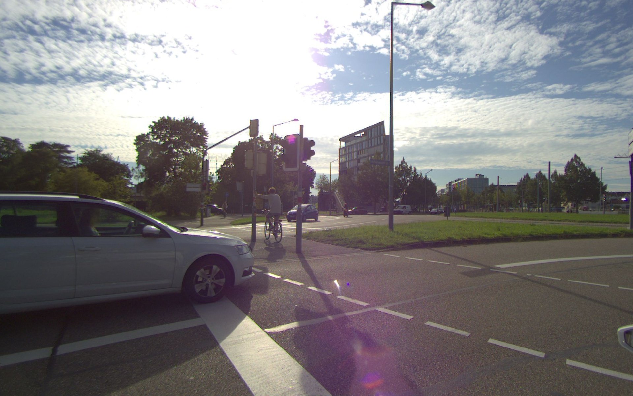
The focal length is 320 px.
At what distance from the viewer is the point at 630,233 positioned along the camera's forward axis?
47.3ft

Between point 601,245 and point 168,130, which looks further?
point 168,130

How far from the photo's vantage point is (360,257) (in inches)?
322

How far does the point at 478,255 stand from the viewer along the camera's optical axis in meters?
8.51

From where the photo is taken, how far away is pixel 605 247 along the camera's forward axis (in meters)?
10.4

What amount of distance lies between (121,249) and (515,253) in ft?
30.4

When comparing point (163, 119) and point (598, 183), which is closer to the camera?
point (163, 119)

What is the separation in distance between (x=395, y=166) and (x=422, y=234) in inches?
2666

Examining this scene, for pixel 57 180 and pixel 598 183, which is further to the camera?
pixel 598 183

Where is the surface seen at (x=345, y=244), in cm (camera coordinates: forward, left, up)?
(1059, -86, -137)

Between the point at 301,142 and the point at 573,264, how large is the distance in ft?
23.6

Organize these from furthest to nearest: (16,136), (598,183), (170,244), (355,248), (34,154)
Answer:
1. (598,183)
2. (16,136)
3. (34,154)
4. (355,248)
5. (170,244)

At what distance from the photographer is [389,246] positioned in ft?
32.7

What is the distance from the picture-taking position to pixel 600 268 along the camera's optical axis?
23.4ft

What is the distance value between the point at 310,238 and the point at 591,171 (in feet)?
315

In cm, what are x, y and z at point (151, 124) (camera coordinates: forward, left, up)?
(6864, 3543, 1548)

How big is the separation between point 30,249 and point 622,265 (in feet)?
35.6

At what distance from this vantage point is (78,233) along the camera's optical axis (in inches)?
144

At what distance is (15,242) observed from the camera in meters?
3.48

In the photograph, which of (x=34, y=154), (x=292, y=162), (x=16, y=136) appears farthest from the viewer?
(x=16, y=136)

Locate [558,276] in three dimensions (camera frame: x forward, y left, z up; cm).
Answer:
(636, -470, -143)

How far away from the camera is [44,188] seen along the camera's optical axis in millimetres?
65318

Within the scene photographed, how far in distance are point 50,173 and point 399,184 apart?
242 feet
